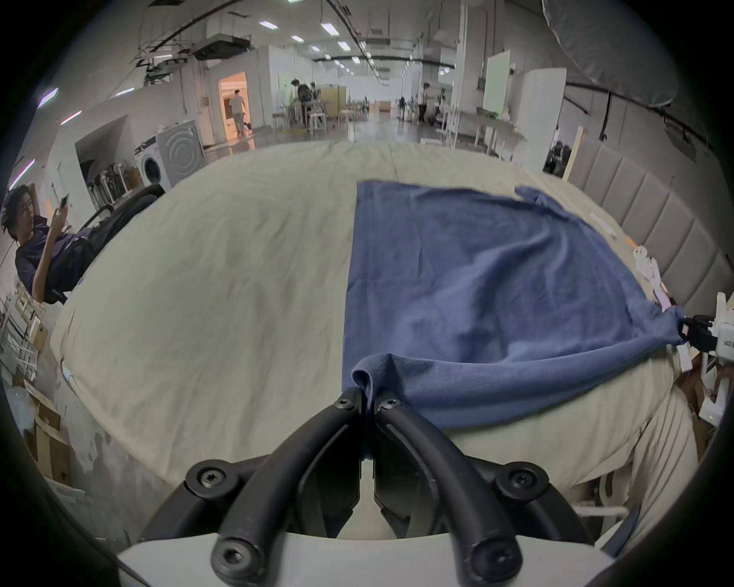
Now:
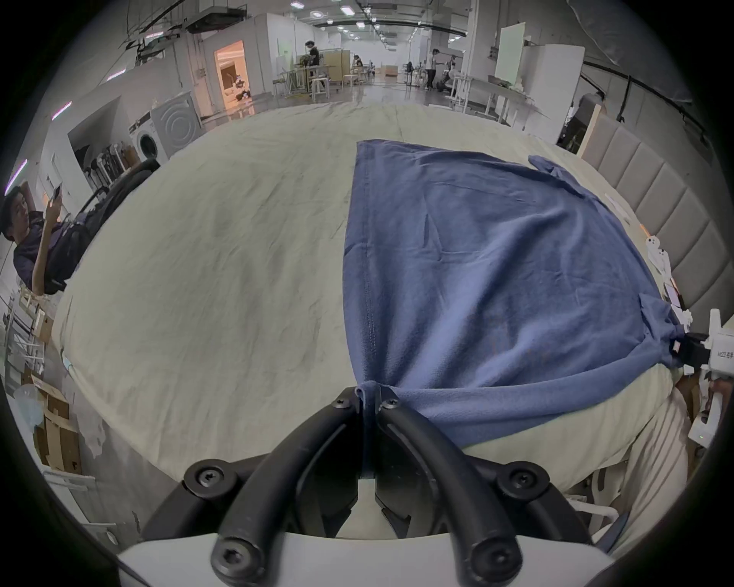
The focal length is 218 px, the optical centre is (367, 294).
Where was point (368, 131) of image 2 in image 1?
[366, 171]
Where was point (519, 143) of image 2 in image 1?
[506, 175]
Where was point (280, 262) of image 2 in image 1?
[291, 292]
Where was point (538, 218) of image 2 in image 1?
[524, 246]
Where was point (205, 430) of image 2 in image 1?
[219, 442]
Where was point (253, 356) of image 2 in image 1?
[269, 374]
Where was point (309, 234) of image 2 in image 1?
[317, 268]
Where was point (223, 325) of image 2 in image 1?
[239, 346]
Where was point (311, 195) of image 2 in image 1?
[317, 232]
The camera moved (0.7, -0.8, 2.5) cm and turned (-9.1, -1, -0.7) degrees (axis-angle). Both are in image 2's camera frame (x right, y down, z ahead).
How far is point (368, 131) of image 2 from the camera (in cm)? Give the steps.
Same point in image 1: (366, 171)
Lens distortion: too large to triangulate
Depth ~ 40.4 cm
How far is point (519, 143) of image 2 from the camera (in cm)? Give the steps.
Same point in image 1: (506, 175)
Lens distortion: too large to triangulate
Depth ~ 49.0 cm
